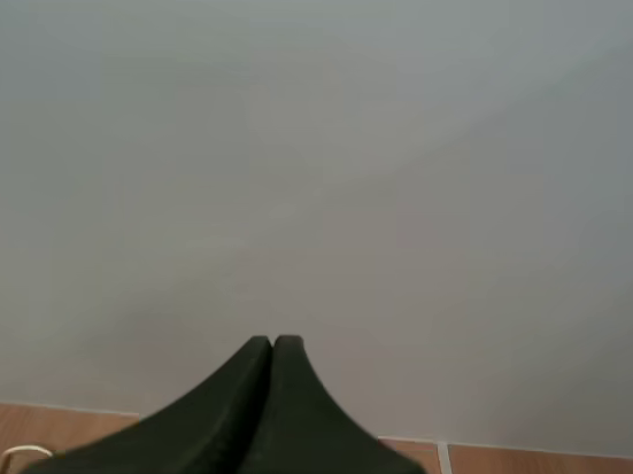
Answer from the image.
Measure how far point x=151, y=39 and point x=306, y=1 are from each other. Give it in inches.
Just about 3.9 inches.
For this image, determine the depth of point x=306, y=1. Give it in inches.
I'd estimate 10.1 inches.
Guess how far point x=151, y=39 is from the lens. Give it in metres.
It's about 0.275 metres away.
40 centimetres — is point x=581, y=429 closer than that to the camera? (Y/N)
N.
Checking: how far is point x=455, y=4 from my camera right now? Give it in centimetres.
It's 25.1 centimetres away.
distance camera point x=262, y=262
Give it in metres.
The depth is 0.375 metres.
